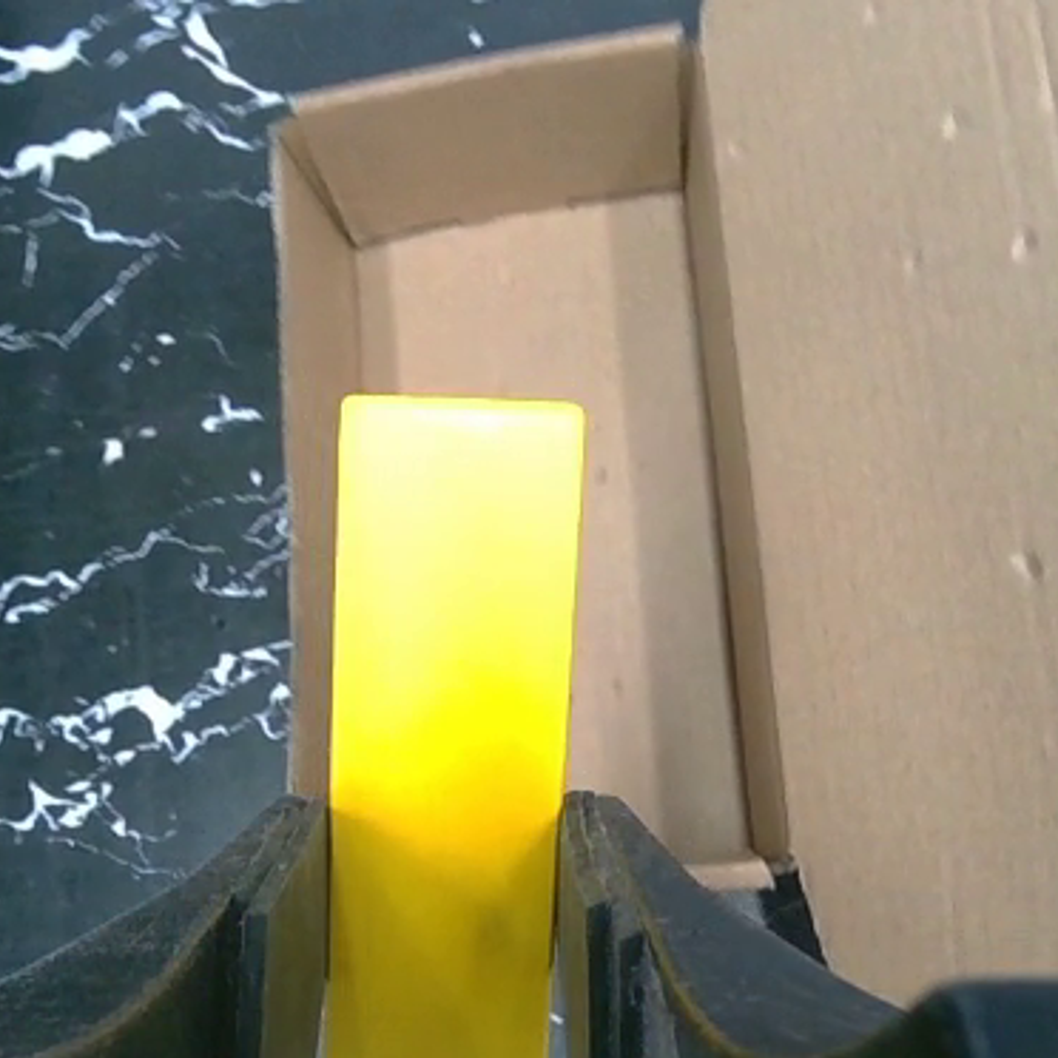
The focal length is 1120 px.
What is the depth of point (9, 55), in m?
0.334
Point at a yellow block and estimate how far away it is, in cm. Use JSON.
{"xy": [456, 590], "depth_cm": 13.8}
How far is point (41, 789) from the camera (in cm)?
29.1
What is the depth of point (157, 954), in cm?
9.0
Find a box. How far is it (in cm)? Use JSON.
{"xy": [974, 325], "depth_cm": 19.0}
